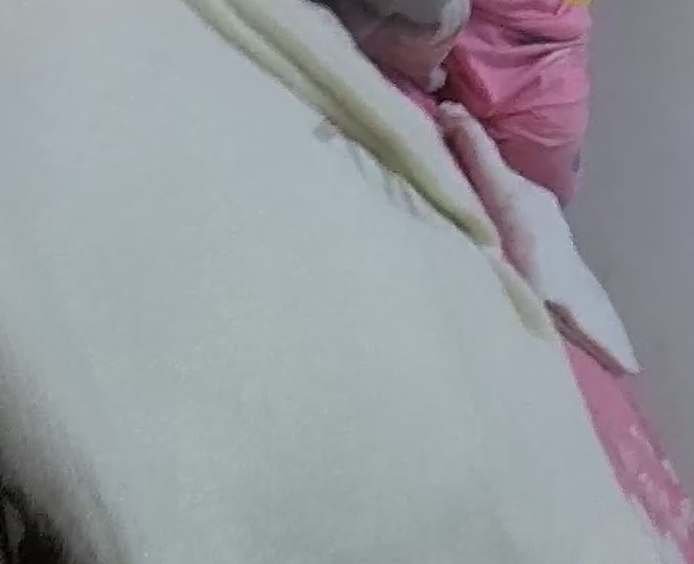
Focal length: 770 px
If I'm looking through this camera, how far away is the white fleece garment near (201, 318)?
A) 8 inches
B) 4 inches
A
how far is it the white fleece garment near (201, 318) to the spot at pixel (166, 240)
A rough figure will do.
1 inch
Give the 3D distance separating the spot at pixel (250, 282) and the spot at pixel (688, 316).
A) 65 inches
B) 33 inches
A
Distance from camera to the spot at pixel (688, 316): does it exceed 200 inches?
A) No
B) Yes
A
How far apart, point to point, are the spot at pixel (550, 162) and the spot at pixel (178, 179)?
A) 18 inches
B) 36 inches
B
